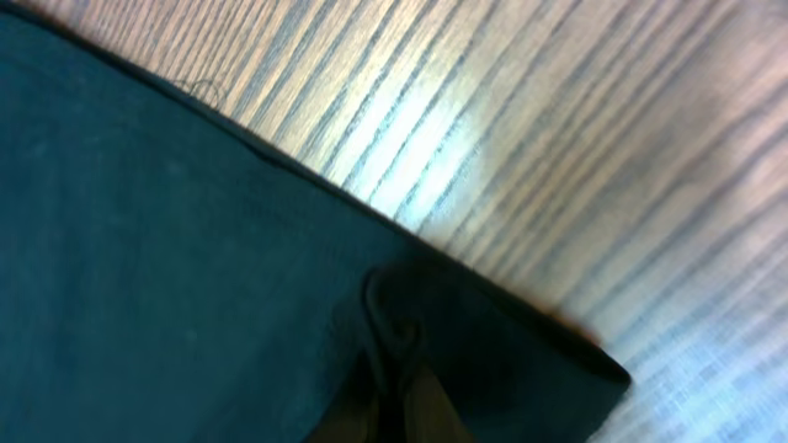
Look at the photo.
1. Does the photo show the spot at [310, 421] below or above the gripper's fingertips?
below
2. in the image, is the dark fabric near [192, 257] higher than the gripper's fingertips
yes
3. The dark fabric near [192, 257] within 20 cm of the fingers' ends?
yes
